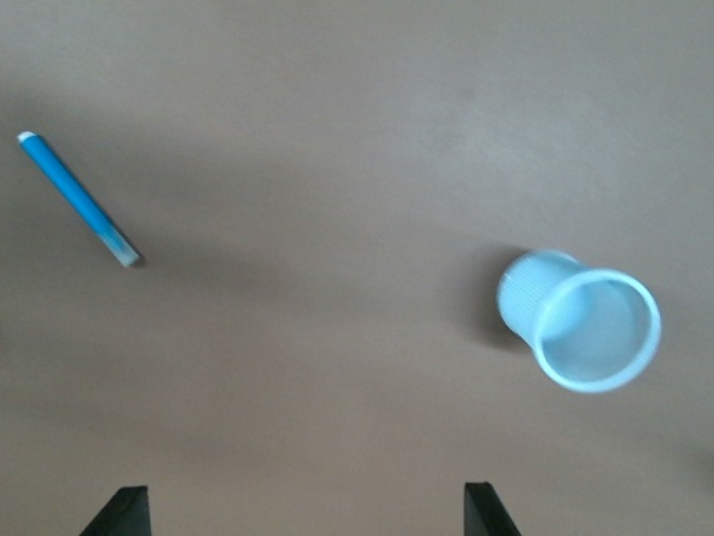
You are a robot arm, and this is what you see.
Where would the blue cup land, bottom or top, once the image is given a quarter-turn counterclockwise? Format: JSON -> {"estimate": "top"}
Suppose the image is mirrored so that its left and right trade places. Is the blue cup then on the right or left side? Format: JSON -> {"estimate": "left"}
